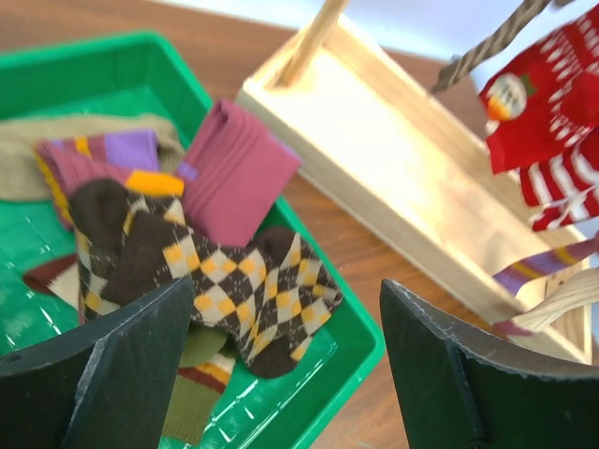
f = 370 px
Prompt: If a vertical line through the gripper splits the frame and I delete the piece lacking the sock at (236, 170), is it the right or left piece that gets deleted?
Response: Right.

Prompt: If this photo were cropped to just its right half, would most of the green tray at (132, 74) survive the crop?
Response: No.

